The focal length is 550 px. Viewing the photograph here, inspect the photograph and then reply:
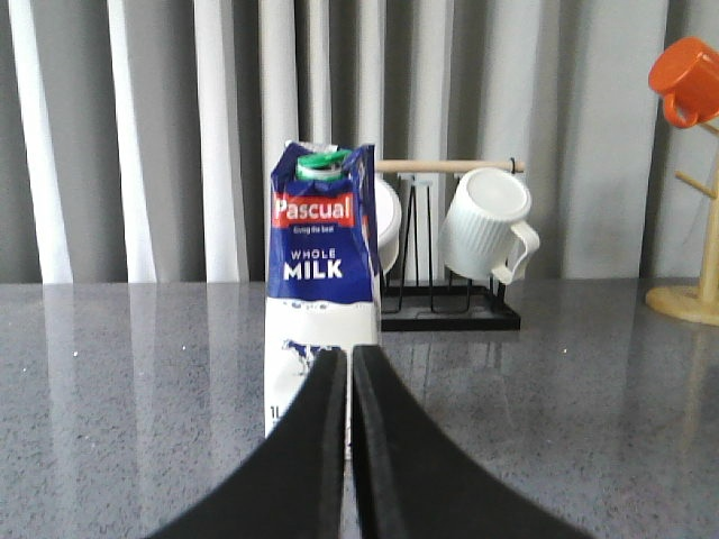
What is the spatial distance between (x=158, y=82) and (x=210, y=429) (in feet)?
1.67

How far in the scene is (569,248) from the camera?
2.745 feet

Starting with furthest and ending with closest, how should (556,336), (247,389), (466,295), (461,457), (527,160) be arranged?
(527,160), (466,295), (556,336), (247,389), (461,457)

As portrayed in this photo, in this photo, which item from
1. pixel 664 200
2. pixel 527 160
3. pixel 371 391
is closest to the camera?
pixel 371 391

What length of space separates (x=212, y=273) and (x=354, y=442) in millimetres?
716

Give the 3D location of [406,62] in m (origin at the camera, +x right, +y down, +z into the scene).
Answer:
(0.063, -0.250, 0.758)

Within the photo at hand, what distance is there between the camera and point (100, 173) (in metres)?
0.77

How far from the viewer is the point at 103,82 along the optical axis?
751 mm

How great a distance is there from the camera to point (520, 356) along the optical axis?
1.767 ft

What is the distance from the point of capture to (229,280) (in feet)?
2.59

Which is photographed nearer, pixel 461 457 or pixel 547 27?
pixel 461 457

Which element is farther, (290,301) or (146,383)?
(146,383)

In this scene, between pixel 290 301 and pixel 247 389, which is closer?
pixel 290 301

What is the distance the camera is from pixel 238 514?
61mm

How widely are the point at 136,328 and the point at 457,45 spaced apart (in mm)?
551

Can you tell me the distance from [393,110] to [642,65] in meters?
0.34

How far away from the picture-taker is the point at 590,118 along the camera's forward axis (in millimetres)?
784

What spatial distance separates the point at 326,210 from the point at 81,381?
290mm

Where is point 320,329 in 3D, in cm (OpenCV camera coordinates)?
(-2.4, 5.3, 34.3)

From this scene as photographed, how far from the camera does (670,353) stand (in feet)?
1.82

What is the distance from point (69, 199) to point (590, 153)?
2.378 ft

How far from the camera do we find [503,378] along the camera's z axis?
1.609 ft

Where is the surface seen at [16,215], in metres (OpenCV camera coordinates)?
(-0.483, -0.042, 0.782)
